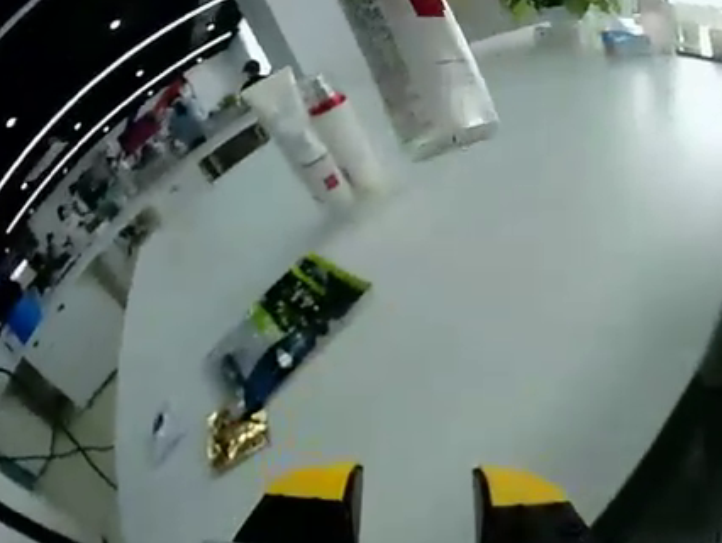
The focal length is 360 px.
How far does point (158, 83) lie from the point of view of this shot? From the viewpoint of this photo, point (158, 83) is 443.5 cm away.
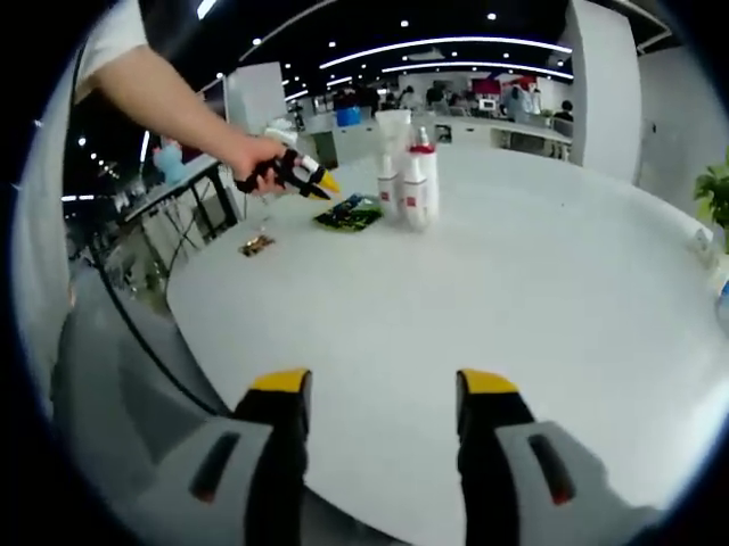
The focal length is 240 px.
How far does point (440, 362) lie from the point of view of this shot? From the viewpoint of this photo, point (440, 362) is 19.4 cm away.
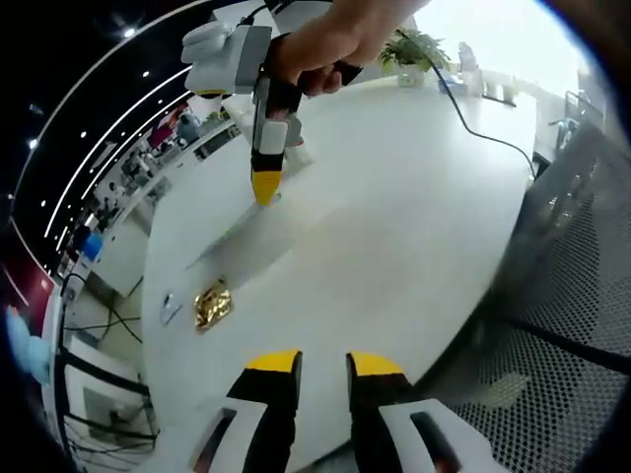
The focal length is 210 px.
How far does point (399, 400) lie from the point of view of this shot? From the viewpoint of this photo, point (399, 400) is 6.2 cm away.
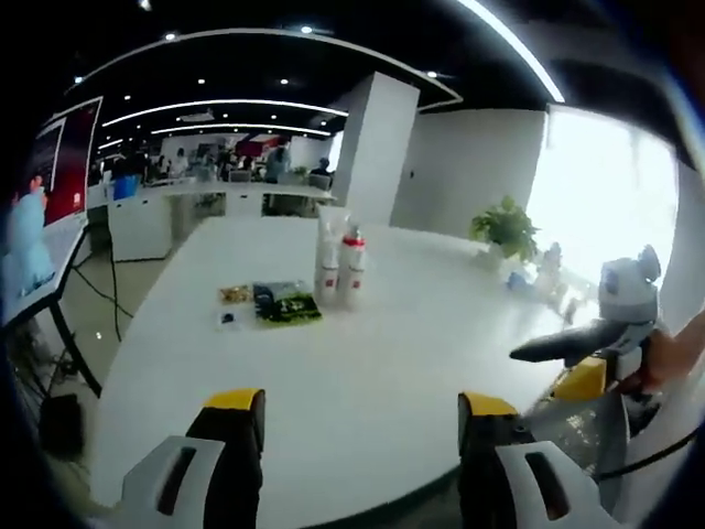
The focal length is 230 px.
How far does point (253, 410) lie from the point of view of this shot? From the viewpoint of this photo, point (253, 410) is 8.6 cm away.
